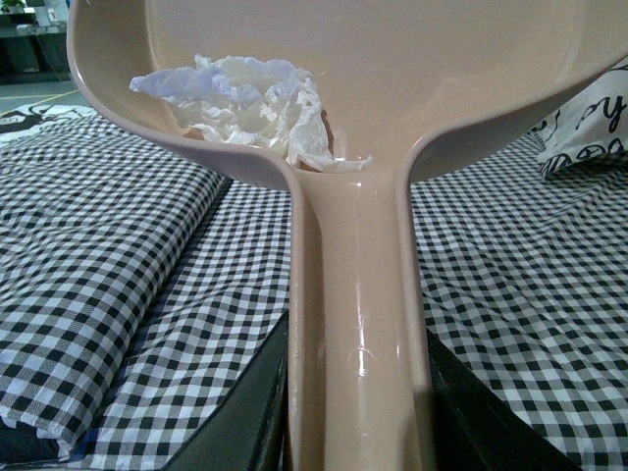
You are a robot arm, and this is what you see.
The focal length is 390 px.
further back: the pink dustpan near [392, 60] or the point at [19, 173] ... the point at [19, 173]
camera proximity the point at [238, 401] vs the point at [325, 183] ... the point at [238, 401]
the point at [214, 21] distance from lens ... 18.5 cm
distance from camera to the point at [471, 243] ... 58.2 cm
